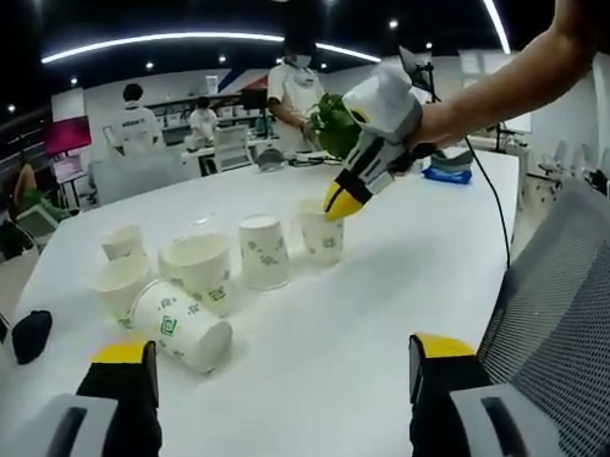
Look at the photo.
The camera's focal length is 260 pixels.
Input: At which pixel can you see the white counter, and how far away, in feet?
Output: (349, 331), 0.8 ft
Input: Compute the depth of the spot at (412, 149) in camera coordinates. Answer in feet.
Output: 1.0 ft.
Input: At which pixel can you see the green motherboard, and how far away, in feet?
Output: I don't see the green motherboard anywhere in the frame.
